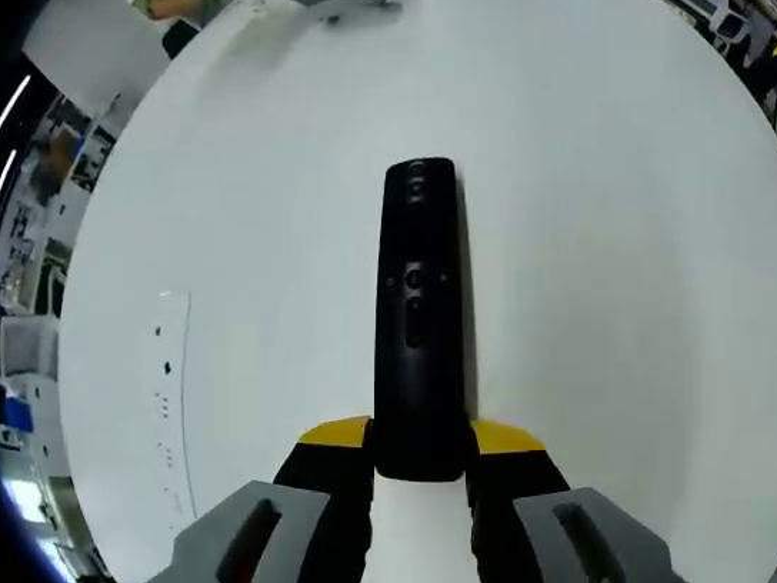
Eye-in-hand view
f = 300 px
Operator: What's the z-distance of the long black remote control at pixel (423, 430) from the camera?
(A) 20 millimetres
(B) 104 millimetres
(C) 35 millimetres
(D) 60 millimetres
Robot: B
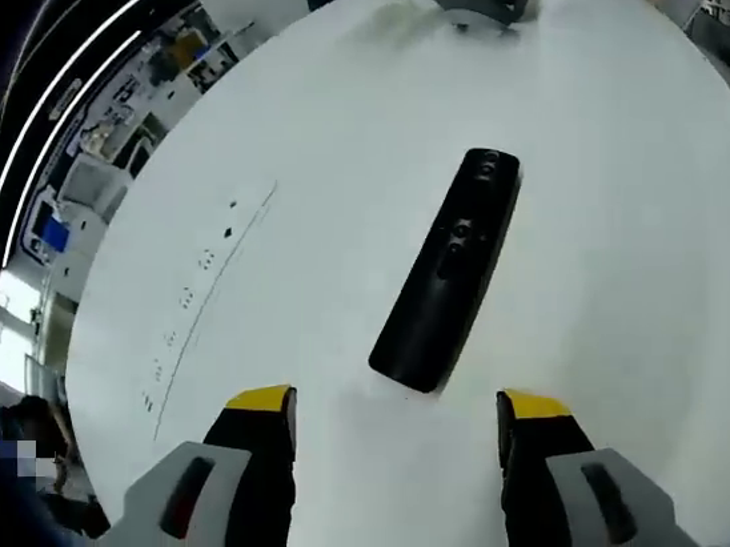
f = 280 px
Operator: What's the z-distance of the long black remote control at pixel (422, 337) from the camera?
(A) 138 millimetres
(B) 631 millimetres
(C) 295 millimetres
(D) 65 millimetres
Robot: A
